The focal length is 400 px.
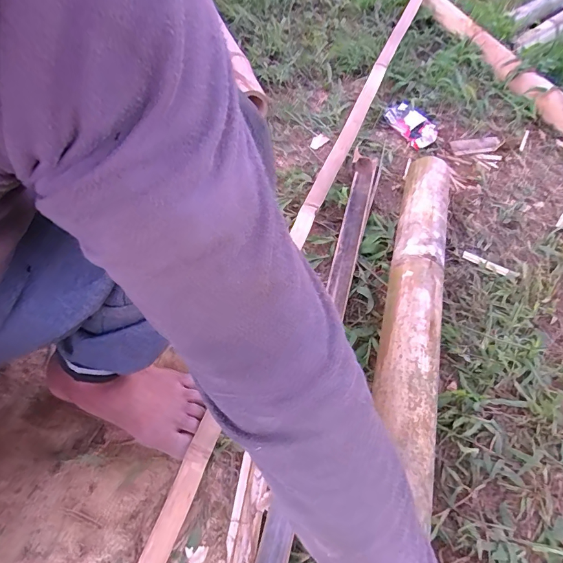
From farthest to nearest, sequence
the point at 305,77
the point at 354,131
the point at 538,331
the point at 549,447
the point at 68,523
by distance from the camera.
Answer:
1. the point at 305,77
2. the point at 354,131
3. the point at 538,331
4. the point at 549,447
5. the point at 68,523

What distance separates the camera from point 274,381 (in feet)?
0.676

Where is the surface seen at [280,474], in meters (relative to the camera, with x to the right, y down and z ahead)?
(-0.001, 0.115, 0.234)

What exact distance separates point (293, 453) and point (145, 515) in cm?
34.6

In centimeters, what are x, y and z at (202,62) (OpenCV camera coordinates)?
(-2.9, -8.0, 14.7)

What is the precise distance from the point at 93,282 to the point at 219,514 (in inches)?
13.42

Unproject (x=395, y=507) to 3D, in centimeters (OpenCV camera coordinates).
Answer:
(6.9, 13.7, 23.5)

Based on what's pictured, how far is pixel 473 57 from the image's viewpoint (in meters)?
1.004

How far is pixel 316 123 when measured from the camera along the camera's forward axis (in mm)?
855

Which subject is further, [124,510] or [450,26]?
[450,26]

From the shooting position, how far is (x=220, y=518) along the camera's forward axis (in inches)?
18.66

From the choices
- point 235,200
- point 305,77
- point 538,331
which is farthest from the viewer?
point 305,77

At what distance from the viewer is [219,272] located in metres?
0.169

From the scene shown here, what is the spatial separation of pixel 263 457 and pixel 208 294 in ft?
0.395

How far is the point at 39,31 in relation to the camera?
11.3cm

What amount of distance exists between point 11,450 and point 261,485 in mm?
316

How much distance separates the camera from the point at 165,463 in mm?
499

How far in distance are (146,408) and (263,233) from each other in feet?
1.263

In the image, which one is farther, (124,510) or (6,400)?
(6,400)

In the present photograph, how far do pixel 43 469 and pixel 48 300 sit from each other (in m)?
0.301

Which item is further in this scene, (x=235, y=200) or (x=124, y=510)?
(x=124, y=510)

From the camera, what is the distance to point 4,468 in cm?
48.7

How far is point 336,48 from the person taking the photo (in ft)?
3.374
